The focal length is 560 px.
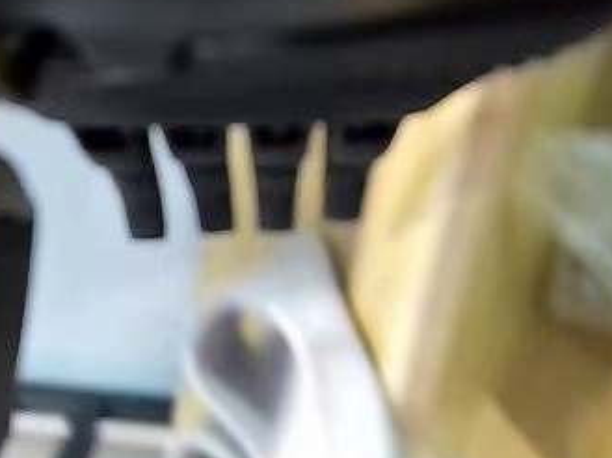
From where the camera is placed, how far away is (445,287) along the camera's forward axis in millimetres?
204

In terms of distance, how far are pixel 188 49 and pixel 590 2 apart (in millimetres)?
40

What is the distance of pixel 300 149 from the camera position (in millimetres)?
109

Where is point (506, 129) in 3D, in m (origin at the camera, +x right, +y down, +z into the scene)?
(0.073, -0.037, 0.208)

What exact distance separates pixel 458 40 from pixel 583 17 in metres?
0.012

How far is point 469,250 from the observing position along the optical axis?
0.205m

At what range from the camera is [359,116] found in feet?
0.247

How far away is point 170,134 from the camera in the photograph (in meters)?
0.107

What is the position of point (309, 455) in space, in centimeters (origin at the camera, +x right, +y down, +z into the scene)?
(0.1, 8.9, 21.9)

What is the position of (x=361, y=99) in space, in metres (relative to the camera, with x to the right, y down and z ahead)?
(0.007, -0.016, 0.070)

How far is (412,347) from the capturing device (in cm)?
21.0

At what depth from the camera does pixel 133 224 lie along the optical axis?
0.136 meters

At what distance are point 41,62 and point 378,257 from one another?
0.562 ft

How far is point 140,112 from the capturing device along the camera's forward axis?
72mm

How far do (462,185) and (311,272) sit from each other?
0.087 metres

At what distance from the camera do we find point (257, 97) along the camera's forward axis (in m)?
0.069
